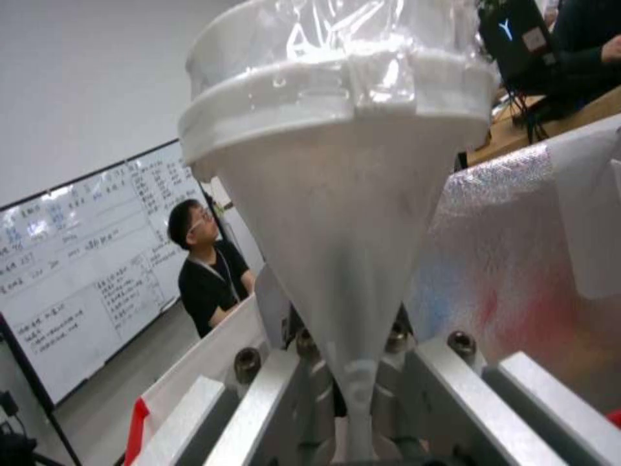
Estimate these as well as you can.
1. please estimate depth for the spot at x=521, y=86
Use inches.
50.6 in
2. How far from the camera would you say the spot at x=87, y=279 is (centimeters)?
199.7 cm
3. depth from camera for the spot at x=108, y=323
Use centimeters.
203.1 cm
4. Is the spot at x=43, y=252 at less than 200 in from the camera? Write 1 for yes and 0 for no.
1
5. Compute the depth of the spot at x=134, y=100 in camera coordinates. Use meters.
2.508 m
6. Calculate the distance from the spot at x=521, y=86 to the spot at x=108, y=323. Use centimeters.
247.9 cm
